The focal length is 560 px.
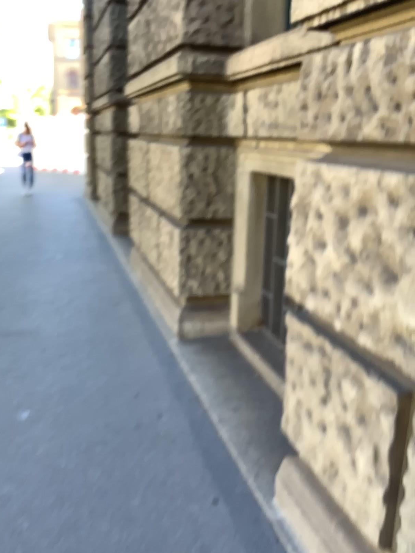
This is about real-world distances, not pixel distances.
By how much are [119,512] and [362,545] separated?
3.02ft

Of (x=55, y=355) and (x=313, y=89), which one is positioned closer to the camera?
(x=313, y=89)

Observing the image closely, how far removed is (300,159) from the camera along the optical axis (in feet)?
8.23

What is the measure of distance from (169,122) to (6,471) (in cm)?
243

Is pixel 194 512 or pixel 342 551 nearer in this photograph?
pixel 342 551

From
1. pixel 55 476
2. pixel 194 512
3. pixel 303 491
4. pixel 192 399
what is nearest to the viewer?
pixel 303 491

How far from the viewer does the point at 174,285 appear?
147 inches

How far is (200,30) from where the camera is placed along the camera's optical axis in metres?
3.22

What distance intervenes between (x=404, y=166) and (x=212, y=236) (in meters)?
2.32

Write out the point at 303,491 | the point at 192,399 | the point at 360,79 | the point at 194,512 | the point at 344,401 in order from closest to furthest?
the point at 360,79
the point at 344,401
the point at 303,491
the point at 194,512
the point at 192,399

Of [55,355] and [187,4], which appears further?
[55,355]

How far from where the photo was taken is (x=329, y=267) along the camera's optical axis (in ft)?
5.23

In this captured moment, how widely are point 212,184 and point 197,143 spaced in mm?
272

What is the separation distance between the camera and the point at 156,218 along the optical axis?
4151mm

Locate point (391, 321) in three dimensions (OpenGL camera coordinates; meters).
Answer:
(0.43, -0.10, -1.32)

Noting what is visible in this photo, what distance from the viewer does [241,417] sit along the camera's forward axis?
2709mm

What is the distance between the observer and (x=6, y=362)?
11.1ft

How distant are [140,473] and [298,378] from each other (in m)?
0.88

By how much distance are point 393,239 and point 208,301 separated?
2434 millimetres

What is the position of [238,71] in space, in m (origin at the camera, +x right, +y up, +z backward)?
(0.17, 1.10, -3.01)

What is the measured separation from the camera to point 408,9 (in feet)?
4.11

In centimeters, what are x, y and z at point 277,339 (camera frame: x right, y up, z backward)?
(41, -37, -332)

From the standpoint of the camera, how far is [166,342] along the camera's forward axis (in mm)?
3711
